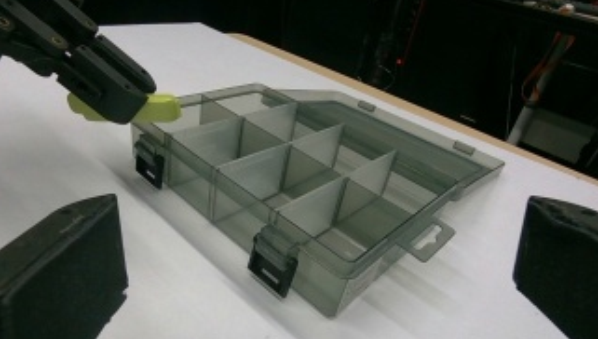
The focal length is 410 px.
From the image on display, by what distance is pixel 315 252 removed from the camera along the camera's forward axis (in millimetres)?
190

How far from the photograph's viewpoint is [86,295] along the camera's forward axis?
0.068 meters

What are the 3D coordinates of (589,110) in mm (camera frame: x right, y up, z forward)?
(1005, 202, 1439)

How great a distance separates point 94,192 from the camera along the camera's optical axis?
0.255 meters

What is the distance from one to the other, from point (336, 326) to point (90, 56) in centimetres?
18.0

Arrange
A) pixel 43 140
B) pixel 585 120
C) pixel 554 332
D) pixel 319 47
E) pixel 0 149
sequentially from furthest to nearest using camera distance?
pixel 319 47 → pixel 585 120 → pixel 43 140 → pixel 0 149 → pixel 554 332

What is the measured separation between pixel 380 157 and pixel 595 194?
252 millimetres

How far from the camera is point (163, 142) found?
0.836 feet

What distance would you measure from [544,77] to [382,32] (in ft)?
2.220

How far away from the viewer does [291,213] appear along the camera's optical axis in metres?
0.222

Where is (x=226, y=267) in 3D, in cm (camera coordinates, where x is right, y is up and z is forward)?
(-4.0, -5.4, 22.1)

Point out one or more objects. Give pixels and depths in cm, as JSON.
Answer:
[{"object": "clip", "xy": [155, 108], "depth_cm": 21.5}]

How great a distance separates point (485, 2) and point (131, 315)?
115.8 cm

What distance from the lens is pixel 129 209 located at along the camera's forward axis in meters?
0.248

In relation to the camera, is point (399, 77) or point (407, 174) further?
point (399, 77)

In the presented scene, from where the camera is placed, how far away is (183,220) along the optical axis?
0.248 meters

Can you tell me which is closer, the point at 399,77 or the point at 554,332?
the point at 554,332

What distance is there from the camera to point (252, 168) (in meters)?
0.257
